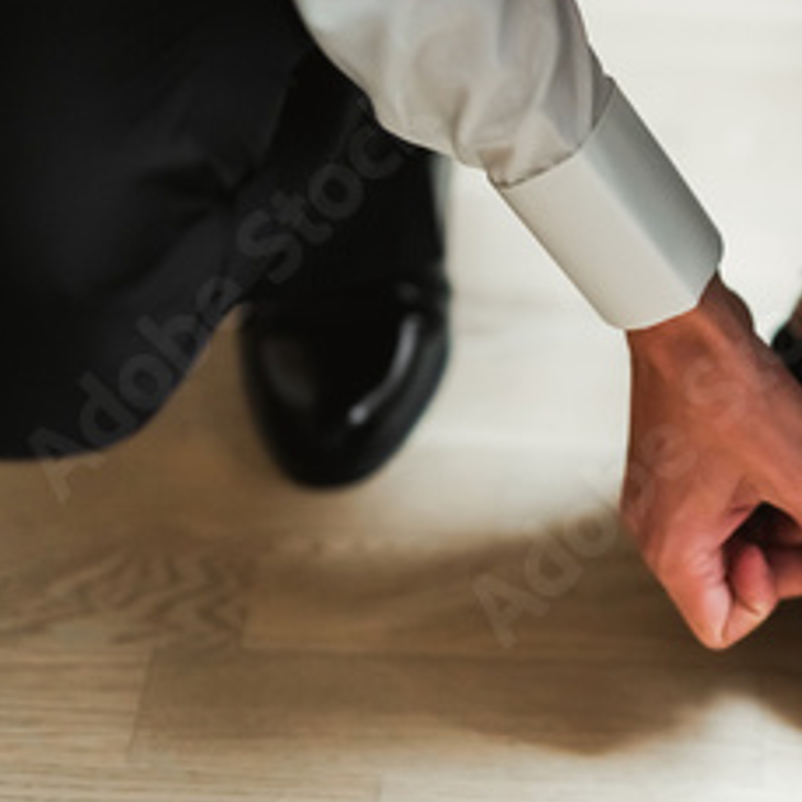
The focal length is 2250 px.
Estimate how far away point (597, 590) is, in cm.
100.5
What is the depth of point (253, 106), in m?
0.824
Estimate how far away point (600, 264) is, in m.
0.829
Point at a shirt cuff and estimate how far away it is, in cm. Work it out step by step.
Location: (621, 222)
Edge pixels: (576, 152), (681, 309)
Span in pixels = √((681 − 576)² + (309 − 152)²) = 189 px
True span ≈ 6.9 cm
Distance = focal length × true span / span in pixels = 2250 × 6.9 / 189 = 82.1 cm
